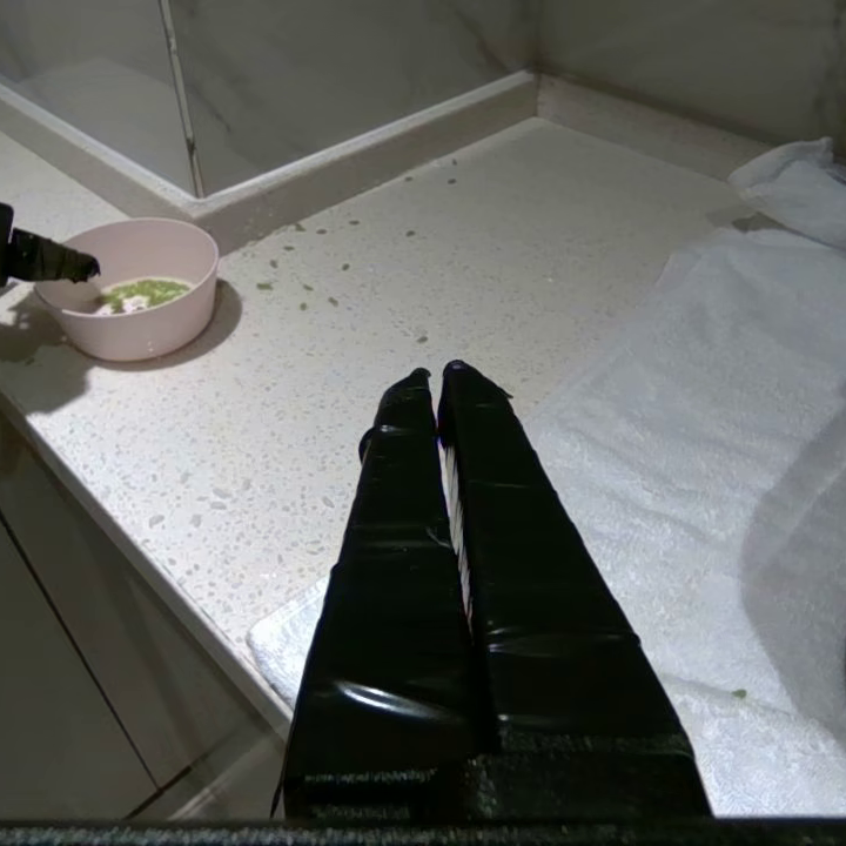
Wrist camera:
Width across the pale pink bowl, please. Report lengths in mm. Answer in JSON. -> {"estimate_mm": 118}
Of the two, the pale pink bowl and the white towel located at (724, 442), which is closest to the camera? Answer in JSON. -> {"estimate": "white towel"}
